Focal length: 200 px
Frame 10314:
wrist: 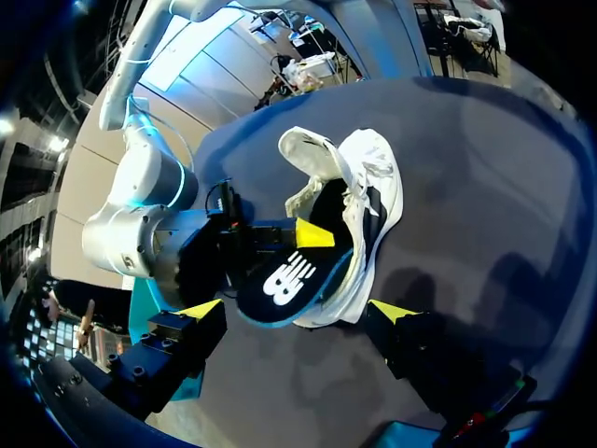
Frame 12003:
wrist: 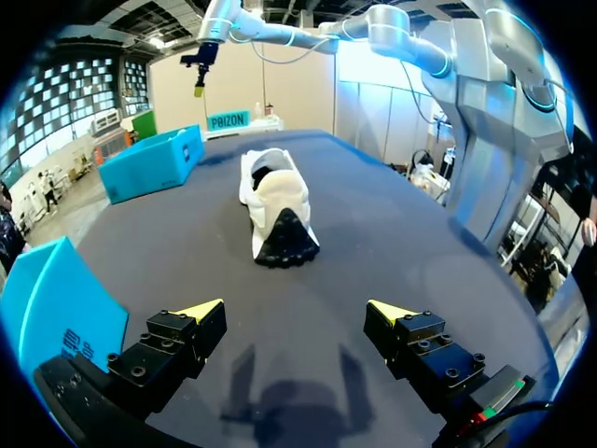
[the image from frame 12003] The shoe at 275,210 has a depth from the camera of 21.9 cm.
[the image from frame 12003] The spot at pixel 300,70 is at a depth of 170.1 cm.
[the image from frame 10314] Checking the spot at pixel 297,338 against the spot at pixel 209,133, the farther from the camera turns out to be the spot at pixel 209,133.
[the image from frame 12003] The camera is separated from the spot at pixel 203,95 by 183.7 cm.
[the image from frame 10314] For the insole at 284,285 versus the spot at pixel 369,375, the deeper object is the spot at pixel 369,375.
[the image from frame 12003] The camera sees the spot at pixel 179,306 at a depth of 20.4 cm.
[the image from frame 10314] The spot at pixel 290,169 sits 40.6 cm from the camera.
